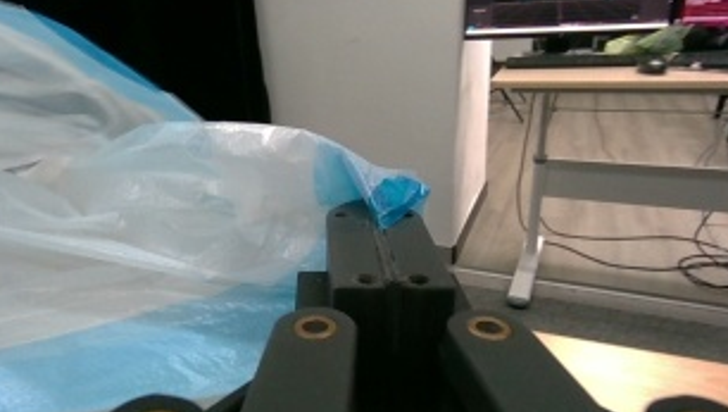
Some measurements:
Q1. Between pixel (541, 82) and pixel (565, 248), what's closest to the camera?
1) pixel (565, 248)
2) pixel (541, 82)
A1. 2

Q2. Work out how far pixel (438, 203) is from the camera's viewpoint.
1) 6.3 ft
2) 3.0 ft
3) 1.4 ft
4) 13.5 ft
A2. 1

Q3. From the camera, how far is pixel (431, 113)?
1) 10.5 ft
2) 6.0 ft
A3. 2

Q4. What's the camera's distance to pixel (576, 55)?
1) 44.0 ft
2) 5.4 ft
3) 21.8 ft
4) 10.8 ft
A4. 2

Q5. Camera distance of pixel (536, 306)?
1) 1.5 ft
2) 5.6 ft
3) 10.8 ft
4) 2.9 ft
A5. 2

Q6. Say the depth of pixel (664, 41).
1) 9.5 ft
2) 5.1 ft
A6. 2

